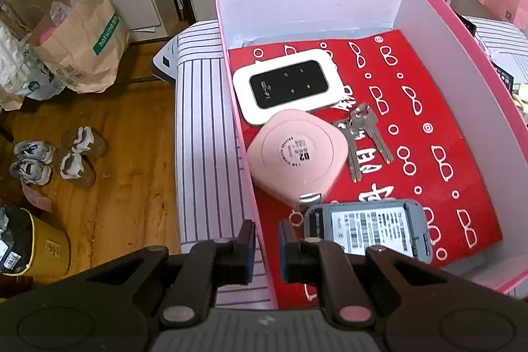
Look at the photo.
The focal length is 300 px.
> How far does the printed white label at [358, 230] lie from the point of view of this shot (mm)? Leave out the unit.
217
> 40 millimetres wide hole, the circular label at [297, 148] pass or not
Answer yes or no.
Yes
